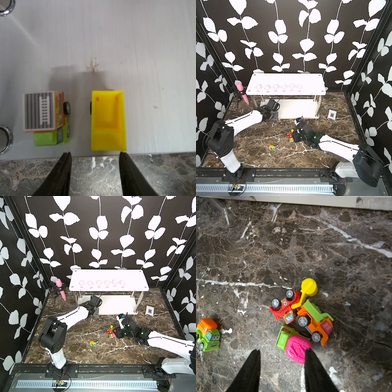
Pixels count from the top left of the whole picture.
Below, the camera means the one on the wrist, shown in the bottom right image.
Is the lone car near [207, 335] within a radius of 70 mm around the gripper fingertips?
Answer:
no
